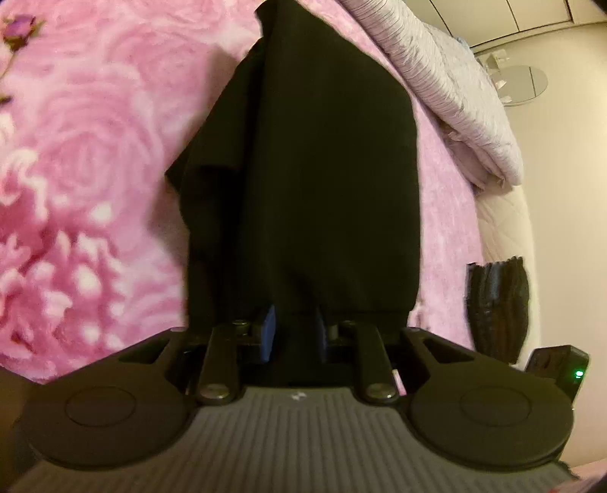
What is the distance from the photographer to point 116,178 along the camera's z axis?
0.152m

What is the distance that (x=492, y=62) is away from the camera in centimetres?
141.3

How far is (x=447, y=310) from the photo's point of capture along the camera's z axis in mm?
579

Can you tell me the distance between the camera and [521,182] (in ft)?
3.312

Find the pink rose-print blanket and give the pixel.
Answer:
(87, 152)

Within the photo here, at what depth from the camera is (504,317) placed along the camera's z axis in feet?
2.202

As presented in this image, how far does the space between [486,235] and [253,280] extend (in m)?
1.307

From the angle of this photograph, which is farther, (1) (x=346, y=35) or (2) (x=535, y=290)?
(2) (x=535, y=290)

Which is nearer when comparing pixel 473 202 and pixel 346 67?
pixel 346 67

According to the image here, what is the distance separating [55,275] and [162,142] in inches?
4.62

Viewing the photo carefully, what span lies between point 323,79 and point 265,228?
0.395 feet

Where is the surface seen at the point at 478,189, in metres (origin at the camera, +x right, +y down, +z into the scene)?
(0.890, -0.250, 1.177)

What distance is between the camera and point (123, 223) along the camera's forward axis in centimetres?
15.3

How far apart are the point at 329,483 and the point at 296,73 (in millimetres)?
205

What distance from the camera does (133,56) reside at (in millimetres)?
166

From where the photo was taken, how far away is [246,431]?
1.87 inches

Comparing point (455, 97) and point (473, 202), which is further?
point (473, 202)

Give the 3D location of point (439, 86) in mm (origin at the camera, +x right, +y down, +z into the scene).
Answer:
(449, -484, 716)
